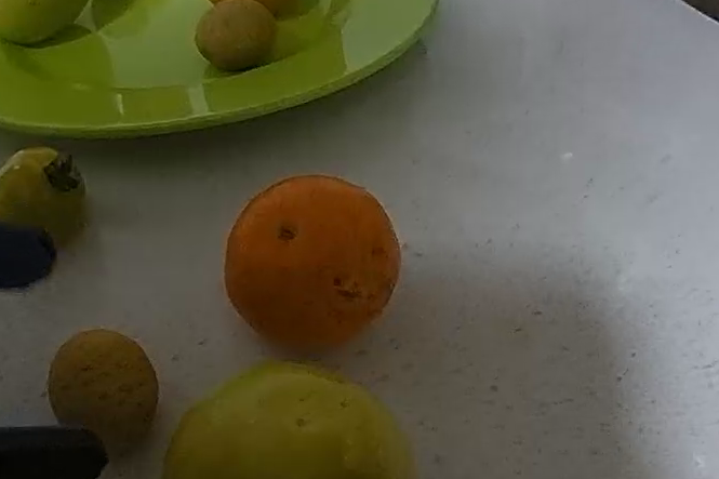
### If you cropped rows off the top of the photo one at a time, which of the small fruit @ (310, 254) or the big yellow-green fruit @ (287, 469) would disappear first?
the small fruit

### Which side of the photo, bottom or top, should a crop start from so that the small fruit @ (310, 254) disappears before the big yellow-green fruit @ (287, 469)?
top

